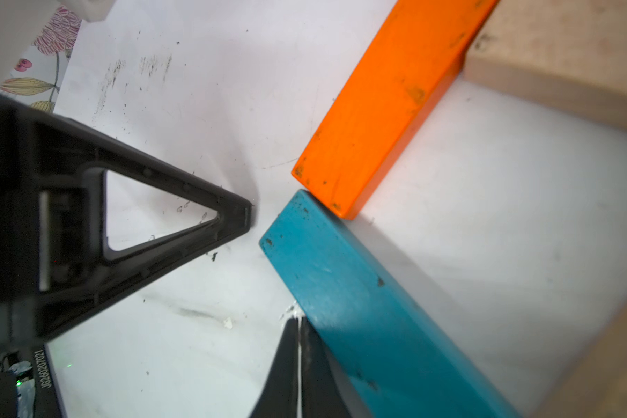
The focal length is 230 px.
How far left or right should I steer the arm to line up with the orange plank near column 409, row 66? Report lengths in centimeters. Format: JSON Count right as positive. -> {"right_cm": 3.6}
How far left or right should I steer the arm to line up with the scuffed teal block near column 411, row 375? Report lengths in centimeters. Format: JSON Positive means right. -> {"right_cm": 3.1}
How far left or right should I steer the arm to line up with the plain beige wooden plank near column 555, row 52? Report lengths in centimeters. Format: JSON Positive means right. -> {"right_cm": 6.5}
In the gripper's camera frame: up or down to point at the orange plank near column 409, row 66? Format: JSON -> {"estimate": "up"}
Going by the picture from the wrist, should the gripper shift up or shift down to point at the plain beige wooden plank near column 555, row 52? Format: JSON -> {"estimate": "up"}
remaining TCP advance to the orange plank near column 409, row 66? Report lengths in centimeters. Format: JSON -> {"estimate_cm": 2.5}
